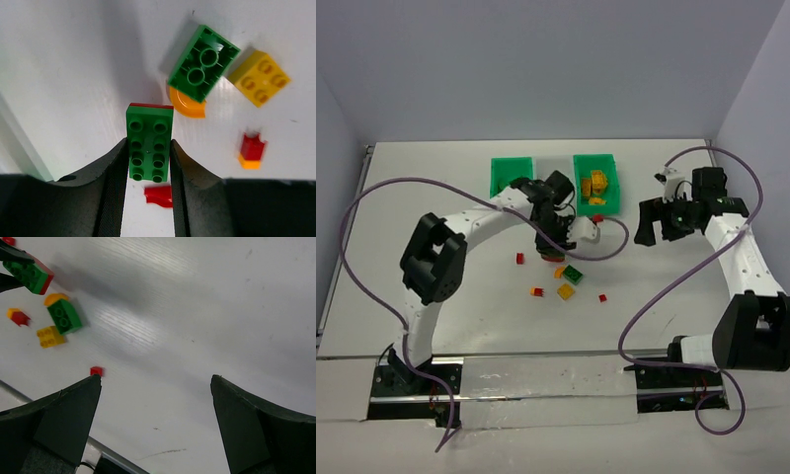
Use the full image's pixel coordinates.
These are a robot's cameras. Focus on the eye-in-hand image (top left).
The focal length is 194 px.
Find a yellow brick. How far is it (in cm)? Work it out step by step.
Location: (260, 78)
Edge pixels: (243, 62), (274, 94)
Apparent size = sqrt((274 - 243)^2 + (94 - 62)^2) = 45 px
Real size: about 3.5 cm
Distance from the camera = focal length * real size / apparent size = 194 * 3.5 / 45 = 15.1 cm
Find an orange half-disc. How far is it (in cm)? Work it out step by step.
Location: (188, 107)
Edge pixels: (169, 97), (205, 111)
Apparent size = sqrt((205 - 169)^2 + (111 - 97)^2) = 39 px
Real size: about 3.5 cm
Distance from the camera = focal length * real size / apparent size = 194 * 3.5 / 39 = 17.4 cm
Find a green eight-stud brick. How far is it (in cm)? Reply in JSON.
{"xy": [149, 127], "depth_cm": 13.0}
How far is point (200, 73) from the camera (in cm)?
14.3
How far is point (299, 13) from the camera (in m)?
0.141
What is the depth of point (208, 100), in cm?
17.3
